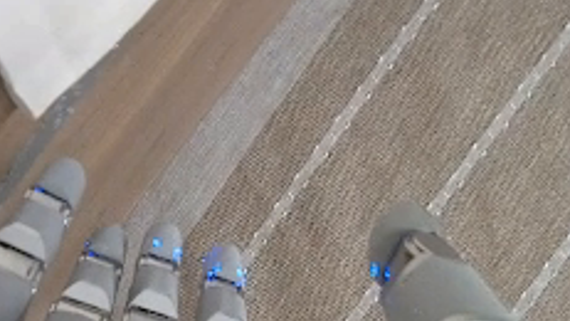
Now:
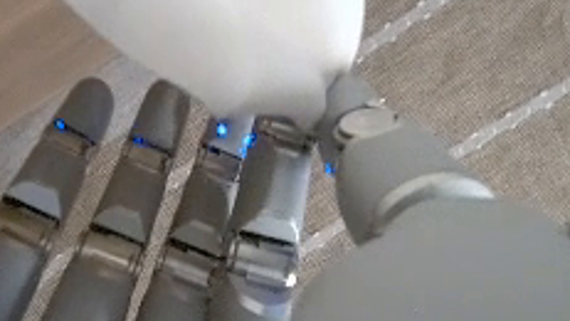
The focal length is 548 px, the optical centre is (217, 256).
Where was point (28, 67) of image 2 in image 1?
[121, 179]
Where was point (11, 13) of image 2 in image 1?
[117, 123]
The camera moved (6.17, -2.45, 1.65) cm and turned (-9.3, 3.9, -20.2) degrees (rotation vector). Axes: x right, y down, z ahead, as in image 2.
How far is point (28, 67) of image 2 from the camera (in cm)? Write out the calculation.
Match in image 1: (121, 179)
Lens distortion: small, but non-square pixels can throw off triangulation
Depth ≈ 35.8 cm
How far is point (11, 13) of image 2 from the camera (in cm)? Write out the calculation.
Match in image 1: (117, 123)
Lens distortion: small, but non-square pixels can throw off triangulation
Depth ≈ 27.1 cm
